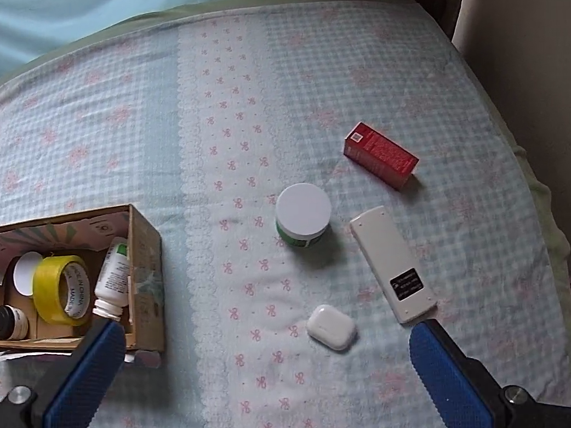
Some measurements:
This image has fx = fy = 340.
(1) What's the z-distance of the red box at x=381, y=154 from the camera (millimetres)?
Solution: Its depth is about 448 millimetres.
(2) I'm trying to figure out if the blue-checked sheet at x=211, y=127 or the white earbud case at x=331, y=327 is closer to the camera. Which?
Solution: Going with the white earbud case.
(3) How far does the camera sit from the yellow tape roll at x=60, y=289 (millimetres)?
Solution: Close to 382 millimetres.
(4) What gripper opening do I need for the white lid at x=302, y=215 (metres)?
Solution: 0.068 metres
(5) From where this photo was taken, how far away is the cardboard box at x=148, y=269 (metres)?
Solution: 0.397 metres, roughly.
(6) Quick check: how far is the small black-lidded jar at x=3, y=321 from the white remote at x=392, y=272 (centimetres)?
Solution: Approximately 57.0 centimetres.
